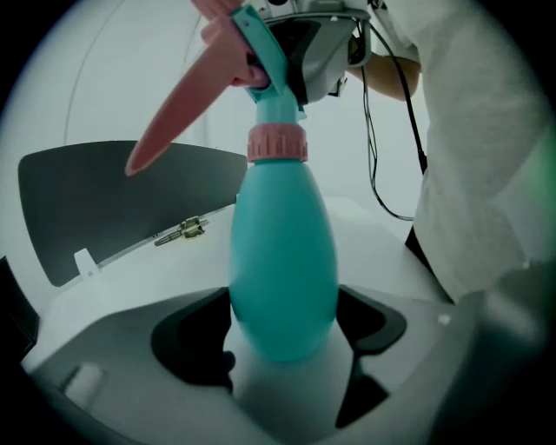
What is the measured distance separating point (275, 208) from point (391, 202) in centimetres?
81.4

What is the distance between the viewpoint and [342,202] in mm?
593

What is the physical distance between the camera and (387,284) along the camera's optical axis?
133 millimetres

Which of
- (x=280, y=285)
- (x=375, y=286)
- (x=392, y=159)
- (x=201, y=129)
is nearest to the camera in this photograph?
(x=280, y=285)

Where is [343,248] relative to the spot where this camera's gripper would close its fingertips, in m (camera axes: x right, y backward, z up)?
(0.111, -0.118, 0.005)

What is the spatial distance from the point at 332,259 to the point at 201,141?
0.92m

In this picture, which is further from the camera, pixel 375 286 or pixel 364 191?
pixel 364 191

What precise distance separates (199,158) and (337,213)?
1.657 feet

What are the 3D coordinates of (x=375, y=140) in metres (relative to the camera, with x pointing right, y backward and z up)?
(0.512, -0.538, 0.438)

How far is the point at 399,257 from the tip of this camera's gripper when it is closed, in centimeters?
21.2

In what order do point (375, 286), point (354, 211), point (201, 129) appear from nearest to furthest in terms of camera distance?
point (375, 286) < point (354, 211) < point (201, 129)

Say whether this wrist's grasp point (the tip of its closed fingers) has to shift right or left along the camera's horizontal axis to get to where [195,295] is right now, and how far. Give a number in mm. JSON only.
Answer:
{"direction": "left", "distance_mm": 60}

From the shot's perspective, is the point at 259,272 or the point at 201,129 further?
the point at 201,129

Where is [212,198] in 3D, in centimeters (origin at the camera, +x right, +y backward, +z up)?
(-25.5, -46.0, 9.0)

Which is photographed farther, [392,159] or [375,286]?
[392,159]

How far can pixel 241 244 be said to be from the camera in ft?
0.22

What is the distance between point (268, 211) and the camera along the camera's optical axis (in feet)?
0.21

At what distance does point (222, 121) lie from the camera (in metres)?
0.68

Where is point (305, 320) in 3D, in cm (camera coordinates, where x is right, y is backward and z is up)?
(1.4, -6.3, -5.5)

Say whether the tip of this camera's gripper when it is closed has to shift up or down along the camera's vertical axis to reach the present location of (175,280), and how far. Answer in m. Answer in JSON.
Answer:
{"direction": "down", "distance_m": 0.028}

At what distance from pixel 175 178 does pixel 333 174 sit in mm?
754

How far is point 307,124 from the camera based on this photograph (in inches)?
26.40

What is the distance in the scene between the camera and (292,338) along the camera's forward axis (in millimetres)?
64

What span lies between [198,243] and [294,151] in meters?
0.28

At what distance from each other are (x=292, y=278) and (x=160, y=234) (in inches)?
15.43

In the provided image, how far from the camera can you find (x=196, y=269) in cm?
17.2

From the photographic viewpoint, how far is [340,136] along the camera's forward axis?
624 millimetres
